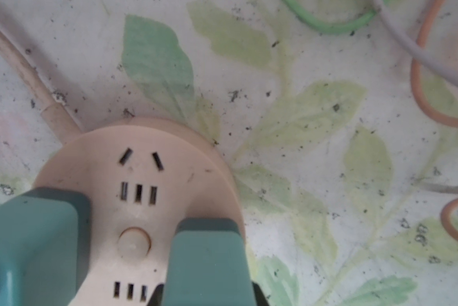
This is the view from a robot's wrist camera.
Distance from camera: which is greater, the round button at (133, 244) or the teal plug at (23, 249)? Use a full sentence.
=> Comparing the round button at (133, 244) with the teal plug at (23, 249), the object at greater depth is the round button.
Edge to edge, how wide is the round button at (133, 244)? Use a full sentence.
=> To grasp the round button at (133, 244), the gripper must open about 1.4 centimetres.
